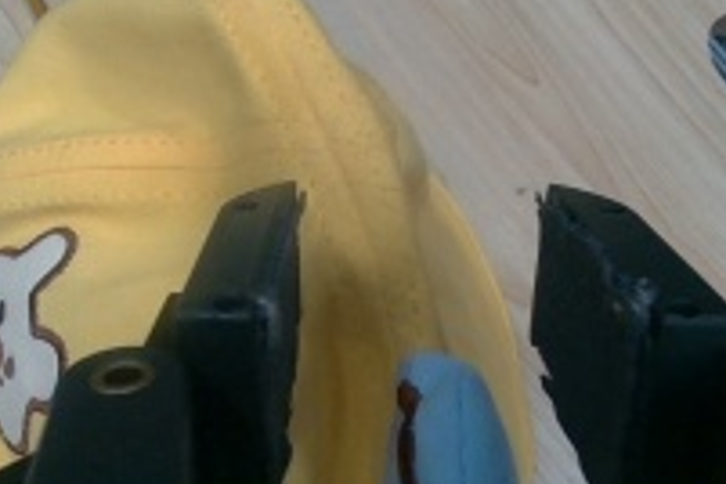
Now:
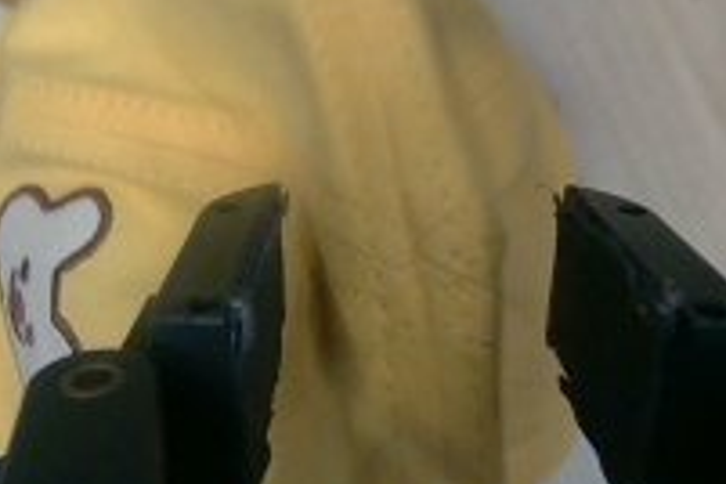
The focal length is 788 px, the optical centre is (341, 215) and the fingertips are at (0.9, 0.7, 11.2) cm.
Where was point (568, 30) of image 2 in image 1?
[440, 123]
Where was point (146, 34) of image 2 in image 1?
[91, 92]
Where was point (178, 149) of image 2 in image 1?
[131, 168]
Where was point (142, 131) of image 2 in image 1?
[98, 160]
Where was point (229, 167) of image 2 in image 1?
[176, 172]
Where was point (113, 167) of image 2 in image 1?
[76, 200]
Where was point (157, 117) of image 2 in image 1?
[109, 145]
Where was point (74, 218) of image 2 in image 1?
[42, 253]
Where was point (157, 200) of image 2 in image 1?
[118, 217]
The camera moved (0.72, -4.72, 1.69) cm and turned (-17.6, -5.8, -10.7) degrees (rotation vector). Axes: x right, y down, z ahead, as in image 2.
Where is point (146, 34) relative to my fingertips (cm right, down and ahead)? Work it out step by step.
Match in image 1: (91, 92)
Lens distortion: small
Corrected for the turn = (91, 92) rotated by (17.6, 5.8, 10.7) degrees = (207, -212)
Parallax in y = -212 - 34 = -246 px
Pixels from centre = -212 - 215 = -427 px
Depth = (focal length * move down - pixels from centre * move ahead) / parallax = (788 * (-4.72) - (-427) * 1.69) / (-246) = (-3719.36 - (-721.63)) / (-246) = -2997.73 / (-246) = 12.2 cm
Right of the camera = (x - centre x) * depth / focal length = (146 - 341) * 12.2 / 788 = -3.0 cm
Down from the camera = (y - centre y) * depth / focal length = (34 - 215) * 12.2 / 788 = -2.8 cm
From the fingertips = (right, down, depth) - fingertips = (-3.0, -2.8, 12.2) - (0.9, 0.7, 11.2) = (-3.9, -3.5, 1.0) cm
If I closed now, would that point be between the fingertips? no
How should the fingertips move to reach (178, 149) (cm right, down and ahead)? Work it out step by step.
Match in image 1: (131, 168)
Lens distortion: small
Corrected for the turn = (131, 168) rotated by (17.6, 5.8, 10.7) degrees = (239, -117)
Parallax in y = -117 - 149 = -266 px
Pixels from centre = -117 - 215 = -332 px
Depth = (focal length * move down - pixels from centre * move ahead) / parallax = (788 * (-4.72) - (-332) * 1.69) / (-266) = (-3719.36 - (-561.08)) / (-266) = -3158.28 / (-266) = 11.9 cm
Right of the camera = (x - centre x) * depth / focal length = (178 - 341) * 11.9 / 788 = -2.5 cm
Down from the camera = (y - centre y) * depth / focal length = (149 - 215) * 11.9 / 788 = -1.0 cm
From the fingertips = (right, down, depth) - fingertips = (-2.5, -1.0, 11.9) - (0.9, 0.7, 11.2) = (-3.4, -1.7, 0.7) cm
If I closed now, would that point be between the fingertips? maybe
